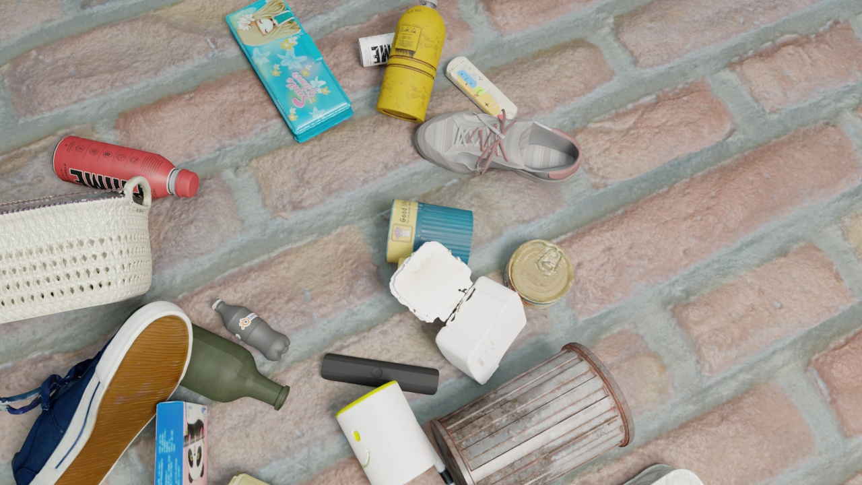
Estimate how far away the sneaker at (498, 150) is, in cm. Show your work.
Edges: (413, 136), (580, 152)
Physical size parallel to the image plane ≈ 22.7 cm
Apparent size = sqrt((580 - 413)^2 + (152 - 136)^2) = 168 px
Focal length ≈ 620 px
Distance = focal length * physical size / apparent size = 620 * 22.7 / 168 = 83.8 cm
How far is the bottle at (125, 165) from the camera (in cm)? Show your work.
Edges: (53, 155), (198, 186)
Physical size parallel to the image plane ≈ 19.6 cm
Apparent size = sqrt((198 - 53)^2 + (186 - 155)^2) = 148 px
Distance = focal length * physical size / apparent size = 620 * 19.6 / 148 = 82.1 cm
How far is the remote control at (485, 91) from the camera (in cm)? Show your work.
Edges: (451, 59), (513, 119)
Physical size parallel to the image plane ≈ 12.5 cm
Apparent size = sqrt((513 - 451)^2 + (119 - 59)^2) = 86 px
Distance = focal length * physical size / apparent size = 620 * 12.5 / 86 = 90.1 cm
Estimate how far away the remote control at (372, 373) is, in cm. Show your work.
Edges: (320, 365), (438, 382)
Physical size parallel to the image plane ≈ 15.0 cm
Apparent size = sqrt((438 - 320)^2 + (382 - 365)^2) = 119 px
Distance = focal length * physical size / apparent size = 620 * 15.0 / 119 = 78.2 cm
